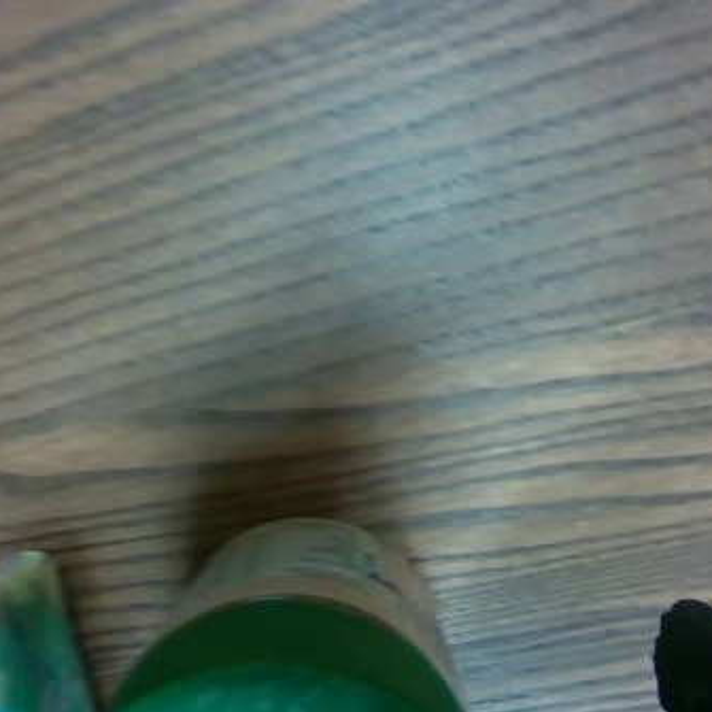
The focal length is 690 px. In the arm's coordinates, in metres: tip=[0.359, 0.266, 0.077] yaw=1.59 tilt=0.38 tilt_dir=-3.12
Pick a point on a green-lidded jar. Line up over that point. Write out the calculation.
Green-lidded jar: at (294, 672)
Going straight down, the gripper lands at: (327, 580)
Gap right in the picture ≈ -0.004 m
Gap up in the picture ≈ -0.006 m
Picture right, in the arm's axes = (cos(yaw), sin(yaw)) = (cos(1.59), sin(1.59)) = (-0.019, 1.000)
Picture up, in the arm's axes = (-sin(yaw), cos(yaw)) = (-1.000, -0.019)
Move = gap right * picture right + gap up * picture up = -0.004 * (-0.019, 1.000) + (-0.006) * (-1.000, -0.019) = (0.006, -0.004) m
New position = tip + move = (0.359, 0.266) + (0.006, -0.004) = (0.365, 0.262) m
Length of the move = sqrt(0.006^2 + (-0.004)^2) = 0.007 m
Lined up before the move (within 0.02 m)? 0.007 < 0.02, so yes
